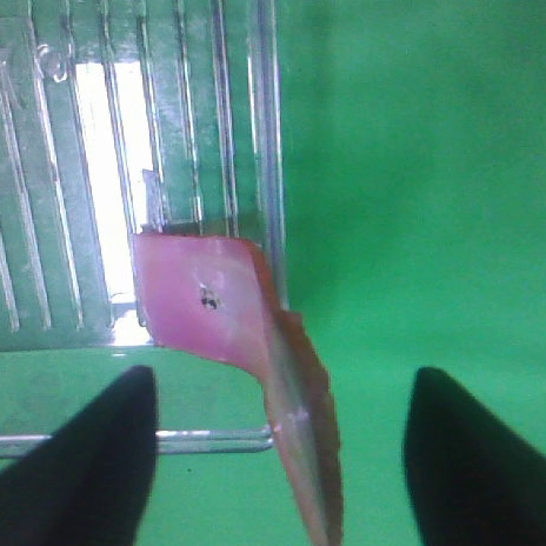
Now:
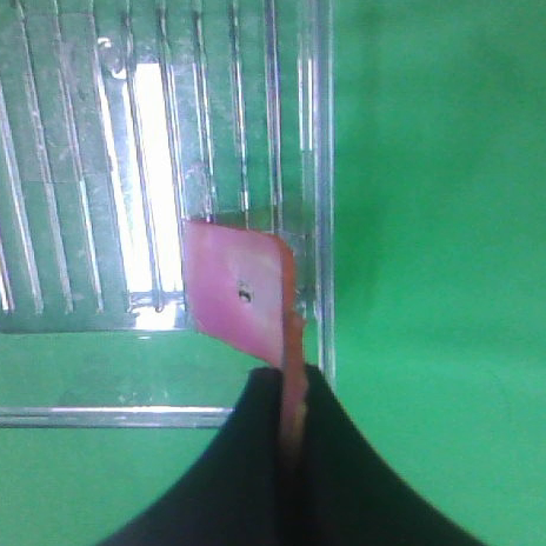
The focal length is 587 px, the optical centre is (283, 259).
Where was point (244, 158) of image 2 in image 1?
[195, 166]
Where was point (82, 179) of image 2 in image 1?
[25, 190]
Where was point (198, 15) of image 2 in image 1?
[142, 19]
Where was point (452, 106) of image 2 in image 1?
[408, 110]
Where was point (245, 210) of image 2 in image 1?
[198, 220]
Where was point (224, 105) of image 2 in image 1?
[172, 111]
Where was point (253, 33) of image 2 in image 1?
[201, 36]
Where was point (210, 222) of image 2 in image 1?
[162, 233]
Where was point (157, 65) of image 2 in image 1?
[100, 70]
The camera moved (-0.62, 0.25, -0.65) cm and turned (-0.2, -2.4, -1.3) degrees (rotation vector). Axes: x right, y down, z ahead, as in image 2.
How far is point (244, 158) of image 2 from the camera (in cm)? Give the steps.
Match in image 1: (195, 166)
Lens distortion: small
With the camera's turn undone = (195, 166) rotated by (0.2, 2.4, 1.3) degrees = (222, 163)
Disparity in x = 222 - 244 = -22 px
Pixels from centre = 222 - 283 = -61 px
Depth = (focal length · move right - pixels from centre · move ahead) / disparity = (587 · (-0.62) - (-61) · (-0.65)) / (-22) = (-363.94 - 39.65) / (-22) = -403.59 / (-22) = 18.3 cm
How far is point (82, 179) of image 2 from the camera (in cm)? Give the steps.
Match in image 1: (25, 190)
Lens distortion: small
With the camera's turn undone = (25, 190) rotated by (0.2, 2.4, 1.3) degrees = (55, 184)
Disparity in x = 55 - 82 = -27 px
Pixels from centre = 55 - 283 = -228 px
Depth = (focal length · move right - pixels from centre · move ahead) / disparity = (587 · (-0.62) - (-228) · (-0.65)) / (-27) = (-363.94 - 148.2) / (-27) = -512.14 / (-27) = 19.0 cm
